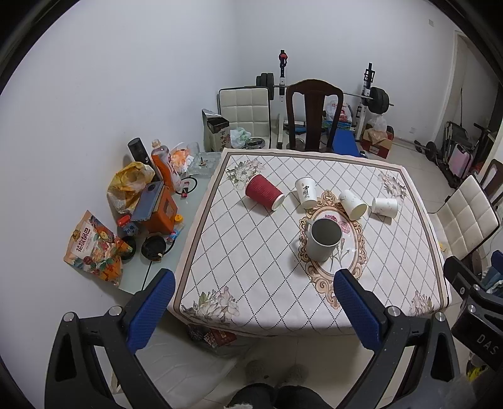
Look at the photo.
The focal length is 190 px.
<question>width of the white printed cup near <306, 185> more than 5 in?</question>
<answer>No.</answer>
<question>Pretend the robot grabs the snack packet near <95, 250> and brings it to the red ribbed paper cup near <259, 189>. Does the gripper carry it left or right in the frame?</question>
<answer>Right.</answer>
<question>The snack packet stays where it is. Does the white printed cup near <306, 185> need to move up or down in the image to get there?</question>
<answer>Down.</answer>
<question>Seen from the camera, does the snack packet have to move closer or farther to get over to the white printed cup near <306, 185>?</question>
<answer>Farther.</answer>
